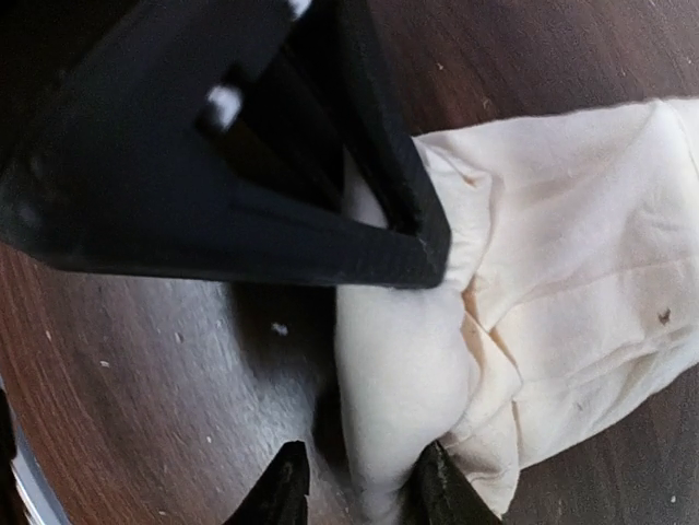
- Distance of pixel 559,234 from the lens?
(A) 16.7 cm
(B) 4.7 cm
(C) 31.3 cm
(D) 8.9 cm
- (D) 8.9 cm
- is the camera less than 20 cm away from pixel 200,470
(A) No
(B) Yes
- (B) Yes
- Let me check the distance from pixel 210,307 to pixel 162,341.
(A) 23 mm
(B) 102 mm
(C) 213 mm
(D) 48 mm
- (A) 23 mm
